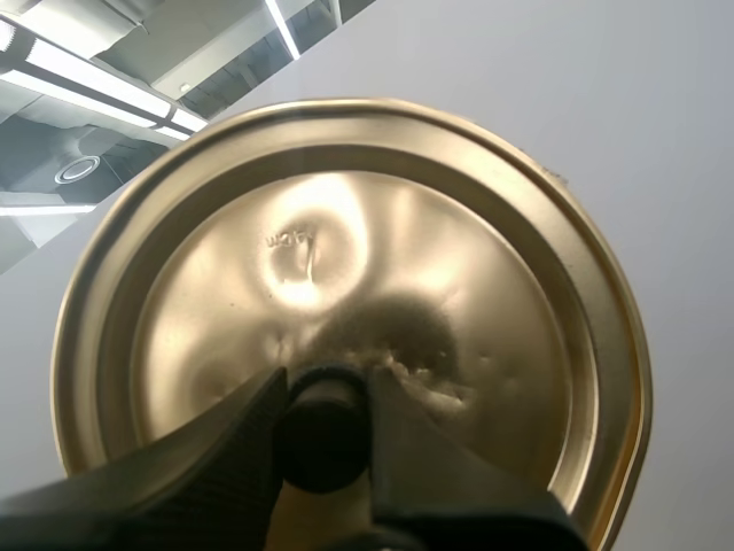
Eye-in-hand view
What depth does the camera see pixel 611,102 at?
about 0.9 ft
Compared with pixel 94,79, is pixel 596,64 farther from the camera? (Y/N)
N
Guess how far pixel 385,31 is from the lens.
about 0.9 ft
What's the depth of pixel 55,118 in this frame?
about 6.0 ft
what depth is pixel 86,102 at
about 5.3 ft
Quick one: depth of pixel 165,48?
about 6.0 ft
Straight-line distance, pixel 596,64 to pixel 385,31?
about 0.5 ft
